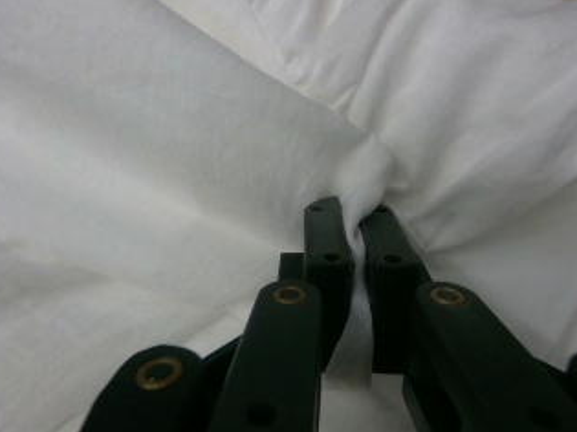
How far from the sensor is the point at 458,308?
2.57 inches

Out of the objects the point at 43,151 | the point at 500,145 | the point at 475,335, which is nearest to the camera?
the point at 475,335

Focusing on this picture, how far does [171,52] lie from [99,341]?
100 mm

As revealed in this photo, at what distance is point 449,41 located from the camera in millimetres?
126

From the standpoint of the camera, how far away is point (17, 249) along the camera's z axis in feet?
0.543

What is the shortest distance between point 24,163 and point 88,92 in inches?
2.02

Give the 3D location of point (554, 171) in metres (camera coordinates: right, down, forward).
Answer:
(0.076, -0.013, 0.109)

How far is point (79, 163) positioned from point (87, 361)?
0.257 feet

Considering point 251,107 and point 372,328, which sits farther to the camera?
point 251,107

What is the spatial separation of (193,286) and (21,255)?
8.2cm

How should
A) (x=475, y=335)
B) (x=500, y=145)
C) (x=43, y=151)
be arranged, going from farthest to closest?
(x=43, y=151), (x=500, y=145), (x=475, y=335)

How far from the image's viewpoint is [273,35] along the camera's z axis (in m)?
0.162

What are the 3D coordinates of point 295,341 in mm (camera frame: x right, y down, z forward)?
(1, 19, 60)

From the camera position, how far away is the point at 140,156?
0.148 metres

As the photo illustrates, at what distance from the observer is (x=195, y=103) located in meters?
0.132

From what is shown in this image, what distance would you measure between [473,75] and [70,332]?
0.159 metres

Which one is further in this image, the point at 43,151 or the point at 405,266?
the point at 43,151

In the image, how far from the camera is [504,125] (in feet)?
0.376

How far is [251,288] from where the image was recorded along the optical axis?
0.430 feet

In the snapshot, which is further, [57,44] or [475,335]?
[57,44]

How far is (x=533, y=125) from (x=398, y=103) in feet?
0.133

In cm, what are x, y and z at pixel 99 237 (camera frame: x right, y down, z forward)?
(-6.9, 0.8, 14.9)

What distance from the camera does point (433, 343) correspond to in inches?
2.41
